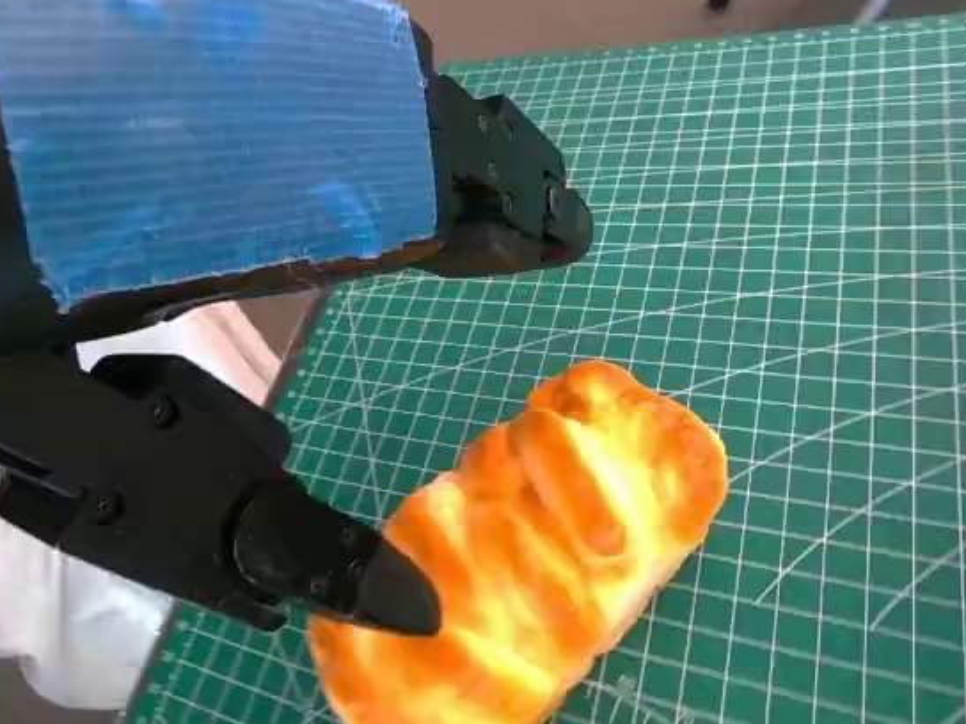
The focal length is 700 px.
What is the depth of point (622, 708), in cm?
17.5
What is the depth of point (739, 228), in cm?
24.2
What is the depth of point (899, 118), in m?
0.244
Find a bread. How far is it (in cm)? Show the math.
Position in the image: (578, 504)
Opposite edges: (429, 484), (606, 651)
Apparent size = √((606 − 429)² + (651 − 484)²) = 243 px
True size ≈ 5.8 cm
Depth = focal length × true size ÷ apparent size = 700 × 5.8 ÷ 243 = 16.7 cm
